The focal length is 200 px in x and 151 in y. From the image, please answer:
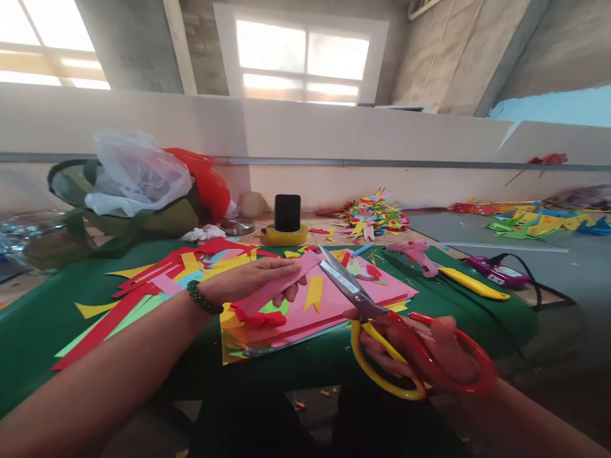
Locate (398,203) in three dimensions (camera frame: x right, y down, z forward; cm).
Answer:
(42.4, -15.3, 93.1)

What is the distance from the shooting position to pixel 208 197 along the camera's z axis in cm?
61.0

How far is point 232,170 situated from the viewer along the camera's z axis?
689 mm

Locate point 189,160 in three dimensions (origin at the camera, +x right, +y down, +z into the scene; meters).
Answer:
(-0.260, -0.203, 0.435)

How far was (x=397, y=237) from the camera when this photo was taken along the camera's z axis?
2.097ft

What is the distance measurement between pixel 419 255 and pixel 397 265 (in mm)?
61

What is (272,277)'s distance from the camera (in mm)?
245

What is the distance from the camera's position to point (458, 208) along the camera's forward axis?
984 millimetres

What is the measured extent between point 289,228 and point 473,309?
0.440 metres

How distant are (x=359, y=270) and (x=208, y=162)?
470 millimetres

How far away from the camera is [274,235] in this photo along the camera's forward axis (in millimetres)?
551

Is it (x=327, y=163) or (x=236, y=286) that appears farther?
(x=327, y=163)

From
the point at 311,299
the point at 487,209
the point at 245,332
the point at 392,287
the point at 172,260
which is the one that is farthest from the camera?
the point at 487,209

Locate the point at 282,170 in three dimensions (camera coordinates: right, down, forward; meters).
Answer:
(-0.116, -0.389, 1.003)

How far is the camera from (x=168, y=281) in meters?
0.366

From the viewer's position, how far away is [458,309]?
345mm

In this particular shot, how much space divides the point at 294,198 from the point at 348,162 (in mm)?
312

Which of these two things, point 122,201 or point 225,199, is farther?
point 225,199

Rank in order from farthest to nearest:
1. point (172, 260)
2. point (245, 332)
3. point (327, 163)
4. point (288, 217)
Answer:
point (327, 163)
point (288, 217)
point (172, 260)
point (245, 332)

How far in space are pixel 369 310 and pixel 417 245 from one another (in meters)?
0.276

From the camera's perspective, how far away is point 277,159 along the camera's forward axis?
0.653 m

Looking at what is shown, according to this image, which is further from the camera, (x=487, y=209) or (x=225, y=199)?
(x=487, y=209)

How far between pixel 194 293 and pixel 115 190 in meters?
0.453
